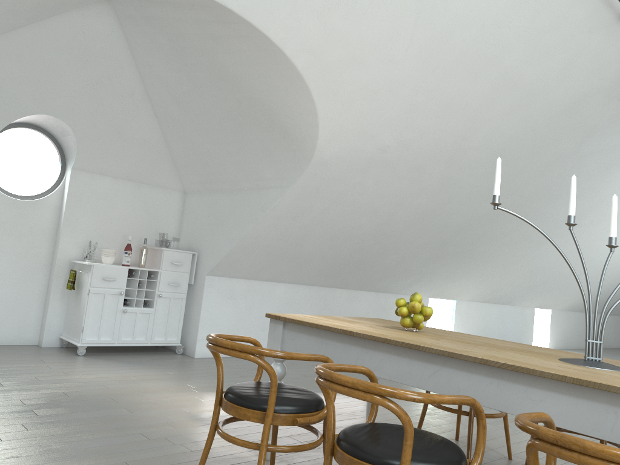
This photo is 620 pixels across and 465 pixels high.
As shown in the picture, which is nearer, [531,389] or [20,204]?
[531,389]

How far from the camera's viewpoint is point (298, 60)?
3.91 meters

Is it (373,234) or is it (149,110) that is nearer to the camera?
(149,110)

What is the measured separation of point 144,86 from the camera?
17.4 feet

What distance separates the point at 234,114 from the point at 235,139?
0.36 meters

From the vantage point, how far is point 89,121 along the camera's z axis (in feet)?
17.6

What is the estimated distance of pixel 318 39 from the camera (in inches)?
150

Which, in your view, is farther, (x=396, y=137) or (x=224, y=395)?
(x=396, y=137)

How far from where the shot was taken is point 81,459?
106 inches

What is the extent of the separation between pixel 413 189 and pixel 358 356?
362 centimetres

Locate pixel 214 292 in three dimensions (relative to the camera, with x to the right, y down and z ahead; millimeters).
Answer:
(-1087, 865, 6077)

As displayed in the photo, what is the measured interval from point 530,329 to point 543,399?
10540 mm

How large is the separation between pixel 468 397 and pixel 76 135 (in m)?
4.86

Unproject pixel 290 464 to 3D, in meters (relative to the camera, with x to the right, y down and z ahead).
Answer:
(-0.11, 1.36, 2.96)

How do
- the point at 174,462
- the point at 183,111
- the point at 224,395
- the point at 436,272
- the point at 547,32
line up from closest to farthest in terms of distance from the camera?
the point at 224,395
the point at 174,462
the point at 547,32
the point at 183,111
the point at 436,272

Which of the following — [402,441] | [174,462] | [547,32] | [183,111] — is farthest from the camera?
[183,111]

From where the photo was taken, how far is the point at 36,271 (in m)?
5.59

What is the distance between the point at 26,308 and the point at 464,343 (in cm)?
471

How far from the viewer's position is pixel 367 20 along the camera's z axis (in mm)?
3819

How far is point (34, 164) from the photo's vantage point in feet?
114

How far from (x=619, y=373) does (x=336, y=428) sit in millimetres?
2149

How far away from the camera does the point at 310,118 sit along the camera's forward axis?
454 cm

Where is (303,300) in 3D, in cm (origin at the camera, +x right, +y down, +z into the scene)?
(-8, 110, 702)
